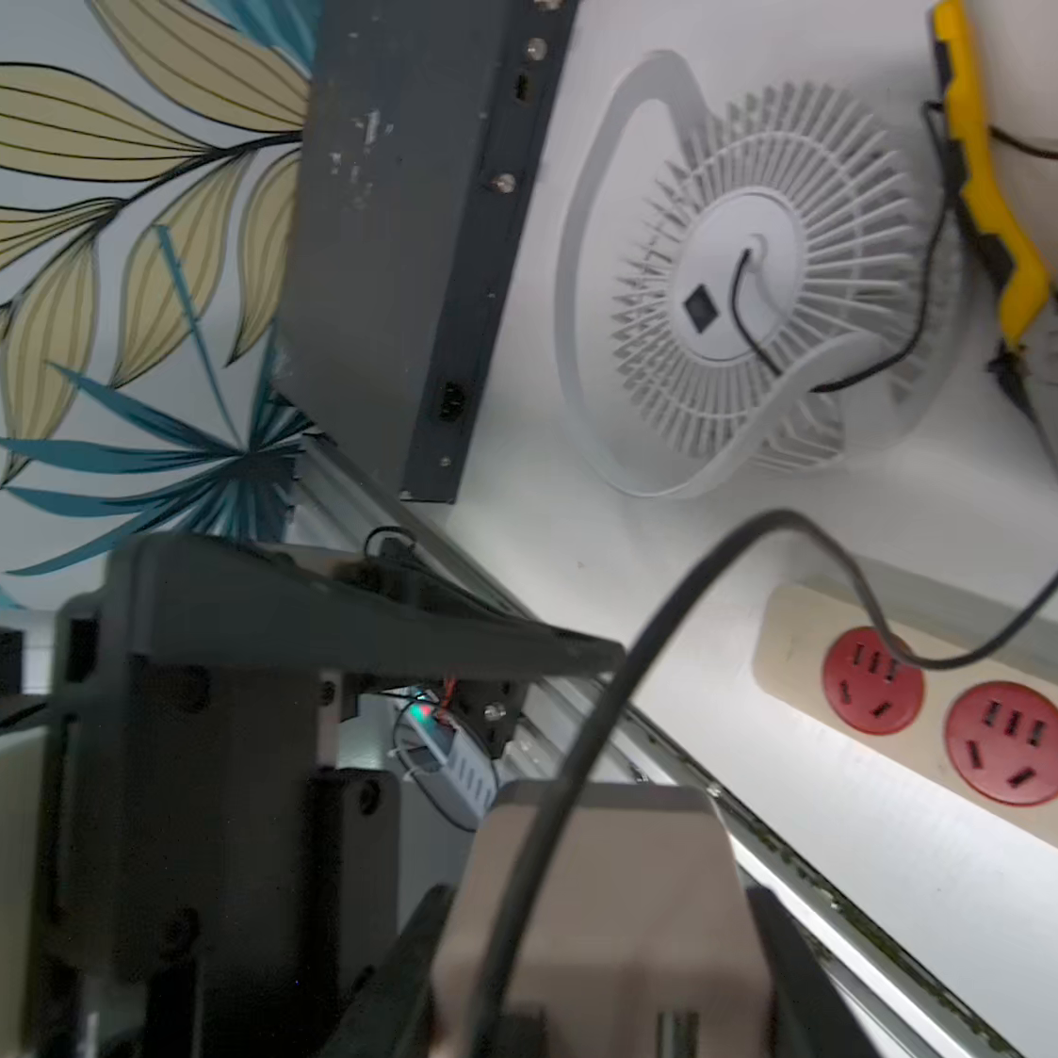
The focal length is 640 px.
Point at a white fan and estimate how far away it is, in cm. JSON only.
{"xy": [784, 182], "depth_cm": 22.0}
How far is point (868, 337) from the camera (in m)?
0.178
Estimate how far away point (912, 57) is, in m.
0.249
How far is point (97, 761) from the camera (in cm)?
10.9
